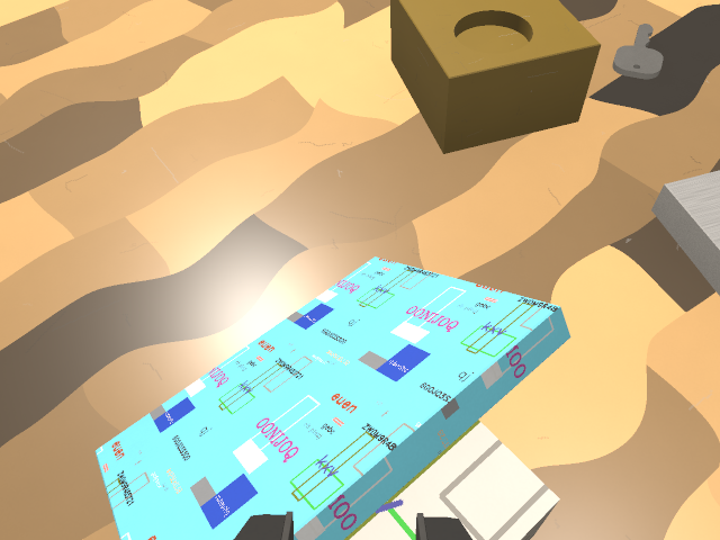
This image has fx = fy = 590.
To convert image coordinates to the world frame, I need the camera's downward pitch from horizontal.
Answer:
53 deg
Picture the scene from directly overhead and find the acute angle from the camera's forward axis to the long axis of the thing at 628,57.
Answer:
27 deg
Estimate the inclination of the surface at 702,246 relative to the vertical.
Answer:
0 deg
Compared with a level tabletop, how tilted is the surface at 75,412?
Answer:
0 deg
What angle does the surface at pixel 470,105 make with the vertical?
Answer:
0 deg
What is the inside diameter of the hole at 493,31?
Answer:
3.9 centimetres
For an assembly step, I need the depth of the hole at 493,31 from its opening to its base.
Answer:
0.8 centimetres
